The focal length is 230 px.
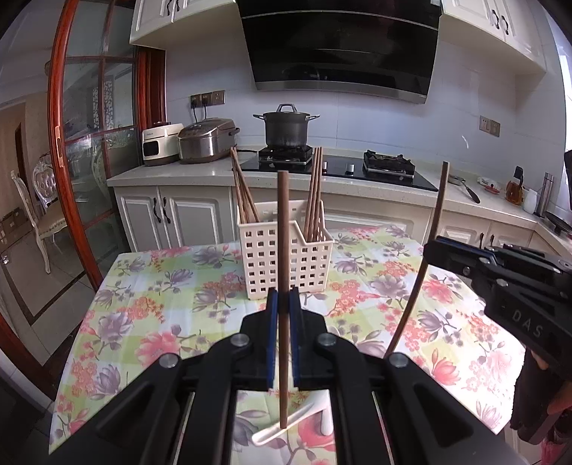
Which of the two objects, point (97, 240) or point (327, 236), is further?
point (97, 240)

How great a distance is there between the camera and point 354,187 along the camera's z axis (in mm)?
713

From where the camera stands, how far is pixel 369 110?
3.532 feet

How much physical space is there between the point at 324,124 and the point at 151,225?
1.061 metres

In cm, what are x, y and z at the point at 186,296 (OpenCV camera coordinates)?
(-18.2, 11.7, 38.6)

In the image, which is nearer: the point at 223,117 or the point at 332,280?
the point at 332,280

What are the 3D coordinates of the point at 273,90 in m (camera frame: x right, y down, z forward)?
(-0.071, -0.809, 1.140)

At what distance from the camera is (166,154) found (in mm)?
1089

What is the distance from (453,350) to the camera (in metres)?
0.266

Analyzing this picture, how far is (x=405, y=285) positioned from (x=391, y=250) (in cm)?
13.5

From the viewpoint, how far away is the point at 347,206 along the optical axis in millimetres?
771

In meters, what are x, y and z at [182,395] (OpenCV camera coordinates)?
(-0.032, 0.050, 0.053)

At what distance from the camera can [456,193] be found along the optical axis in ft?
2.388

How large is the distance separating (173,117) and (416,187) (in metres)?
1.527

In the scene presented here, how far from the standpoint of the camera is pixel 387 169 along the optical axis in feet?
2.890

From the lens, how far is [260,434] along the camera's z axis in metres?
0.181

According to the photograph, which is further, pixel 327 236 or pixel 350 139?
pixel 350 139

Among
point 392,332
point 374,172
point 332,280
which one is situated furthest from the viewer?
point 374,172

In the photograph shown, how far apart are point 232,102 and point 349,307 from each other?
4.318 feet

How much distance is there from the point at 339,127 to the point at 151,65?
1.379 m

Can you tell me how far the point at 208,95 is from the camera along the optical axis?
1.217 m

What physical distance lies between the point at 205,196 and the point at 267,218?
577mm

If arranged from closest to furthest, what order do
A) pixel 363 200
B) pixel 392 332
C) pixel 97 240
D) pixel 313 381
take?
pixel 313 381
pixel 392 332
pixel 363 200
pixel 97 240
